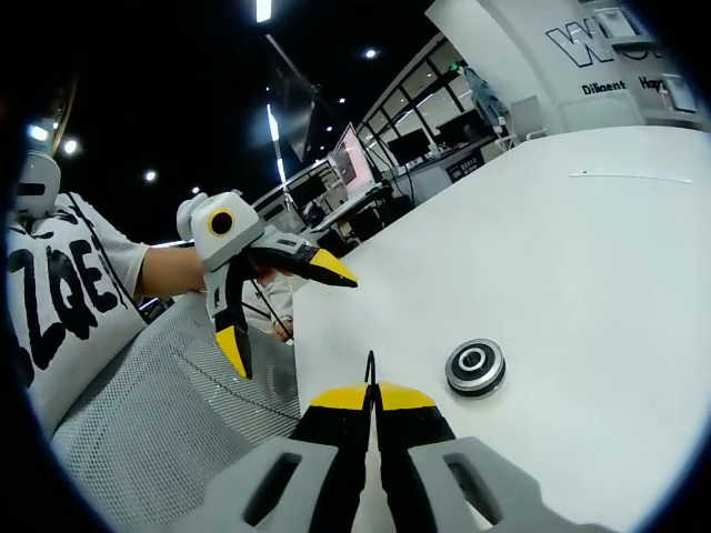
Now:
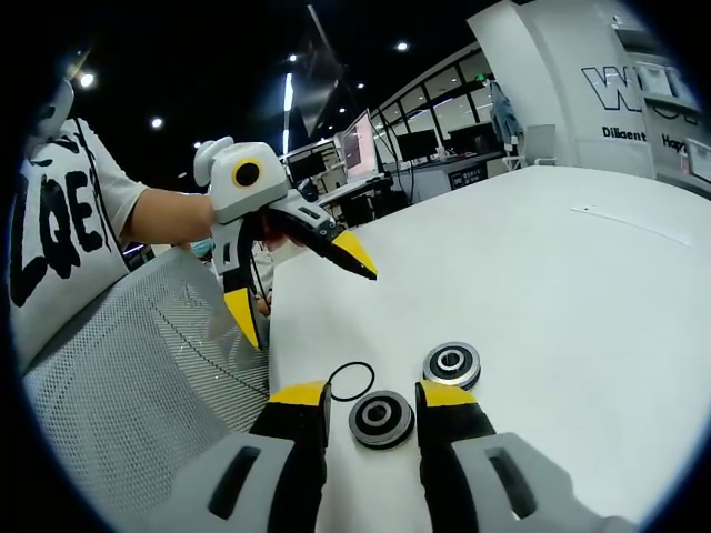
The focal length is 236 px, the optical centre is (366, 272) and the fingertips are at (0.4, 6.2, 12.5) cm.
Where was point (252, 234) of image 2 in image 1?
[241, 275]
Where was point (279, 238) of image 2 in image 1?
[269, 272]
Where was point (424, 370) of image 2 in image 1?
[447, 374]
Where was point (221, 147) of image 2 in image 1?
[197, 203]
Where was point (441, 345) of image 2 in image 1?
[461, 346]
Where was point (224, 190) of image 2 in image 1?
[206, 241]
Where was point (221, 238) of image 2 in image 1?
[212, 284]
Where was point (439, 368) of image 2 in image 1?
[461, 369]
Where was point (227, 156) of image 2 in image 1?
[201, 210]
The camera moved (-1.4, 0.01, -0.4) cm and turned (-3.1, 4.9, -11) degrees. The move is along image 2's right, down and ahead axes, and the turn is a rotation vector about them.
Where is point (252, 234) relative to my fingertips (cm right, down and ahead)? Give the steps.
Same point in image 1: (241, 275)
Lens distortion: too large to triangulate
Depth: about 22.2 cm
Right of the camera: about -11.8 cm
Down from the camera: about -3.9 cm
Offset = (right, down, depth) - fingertips = (-11.8, -3.9, 22.2) - (0.4, 6.2, 12.5) = (-12.2, -10.1, 9.7) cm
Would closing now pinch that exact spot? no
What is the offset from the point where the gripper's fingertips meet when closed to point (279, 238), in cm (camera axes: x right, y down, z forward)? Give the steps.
Same point in image 1: (269, 272)
Lens distortion: too large to triangulate
Depth: about 24.5 cm
Right of the camera: about -9.5 cm
Down from the camera: about -3.8 cm
Offset = (right, down, depth) - fingertips = (-9.5, -3.8, 24.5) - (0.4, 6.2, 12.5) = (-9.9, -10.0, 12.0) cm
Would closing now pinch that exact spot? no
